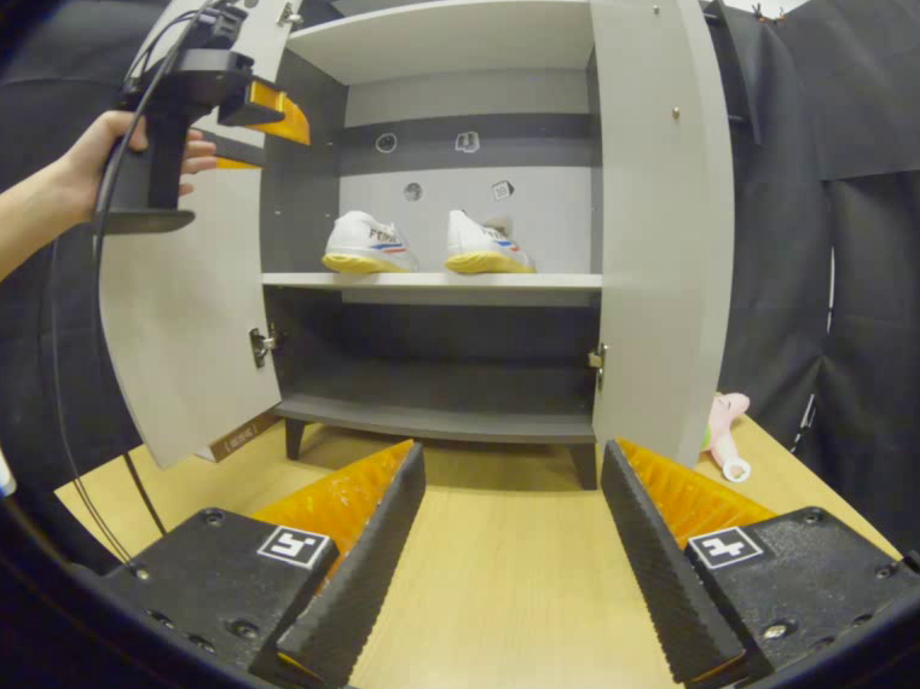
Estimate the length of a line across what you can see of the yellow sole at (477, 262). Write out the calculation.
True size ≈ 8.5 cm
Endpoints: (445, 262), (519, 262)
Size in pixels = 519 - 445 = 74 px
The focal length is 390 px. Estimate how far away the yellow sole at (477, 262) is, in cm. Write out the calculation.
Distance = focal length × true size / size in pixels = 390 × 8.5 / 74 = 44.8 cm
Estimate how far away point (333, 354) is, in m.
0.674
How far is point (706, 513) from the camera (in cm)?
8.2
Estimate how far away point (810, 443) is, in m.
0.880
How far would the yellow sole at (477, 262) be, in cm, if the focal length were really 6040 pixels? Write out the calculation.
Distance = focal length × true size / size in pixels = 6040 × 8.5 / 74 = 693.8 cm
